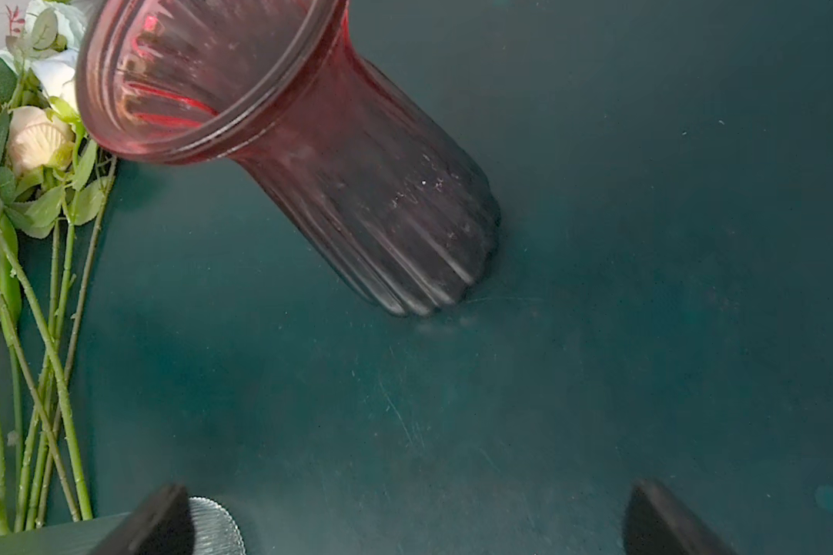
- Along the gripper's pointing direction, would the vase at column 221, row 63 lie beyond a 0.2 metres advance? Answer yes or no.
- No
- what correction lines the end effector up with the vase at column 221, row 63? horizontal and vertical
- Left by 0.071 metres / up by 0.050 metres
